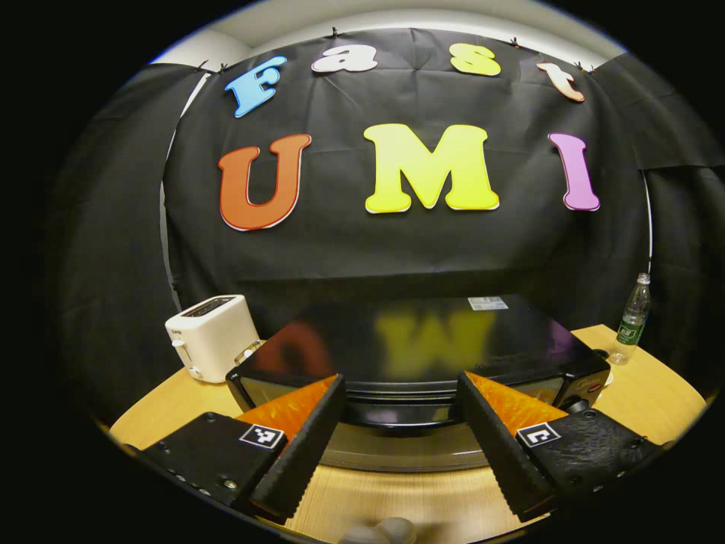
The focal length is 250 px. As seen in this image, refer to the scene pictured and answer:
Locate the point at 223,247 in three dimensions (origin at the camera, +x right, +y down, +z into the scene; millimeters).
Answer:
(-403, -80, 604)

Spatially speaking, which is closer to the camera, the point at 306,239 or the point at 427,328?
the point at 427,328

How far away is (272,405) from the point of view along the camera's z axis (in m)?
0.100

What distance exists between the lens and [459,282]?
52.6 centimetres

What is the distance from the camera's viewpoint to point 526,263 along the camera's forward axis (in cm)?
49.5

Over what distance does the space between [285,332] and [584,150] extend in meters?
0.896

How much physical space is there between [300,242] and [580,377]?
0.582 meters

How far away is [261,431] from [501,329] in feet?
0.706

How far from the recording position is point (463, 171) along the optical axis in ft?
1.636

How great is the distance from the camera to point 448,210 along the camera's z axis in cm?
51.3

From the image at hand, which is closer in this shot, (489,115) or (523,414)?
(523,414)

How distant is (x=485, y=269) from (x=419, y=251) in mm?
166

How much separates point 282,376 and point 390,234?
17.17 inches

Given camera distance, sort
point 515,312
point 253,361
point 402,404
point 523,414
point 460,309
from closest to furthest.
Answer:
point 523,414 < point 402,404 < point 253,361 < point 515,312 < point 460,309

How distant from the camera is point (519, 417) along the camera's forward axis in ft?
0.224

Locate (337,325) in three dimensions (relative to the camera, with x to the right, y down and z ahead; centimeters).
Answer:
(-2.9, 6.5, 25.6)

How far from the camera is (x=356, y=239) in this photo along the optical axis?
0.550 m

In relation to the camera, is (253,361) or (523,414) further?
(253,361)

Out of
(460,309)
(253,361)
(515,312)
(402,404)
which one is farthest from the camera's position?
(460,309)

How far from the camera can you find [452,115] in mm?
477

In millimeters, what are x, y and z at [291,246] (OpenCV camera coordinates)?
(-176, -70, 574)

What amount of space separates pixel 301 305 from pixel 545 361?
0.543 metres

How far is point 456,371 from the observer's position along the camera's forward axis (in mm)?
148
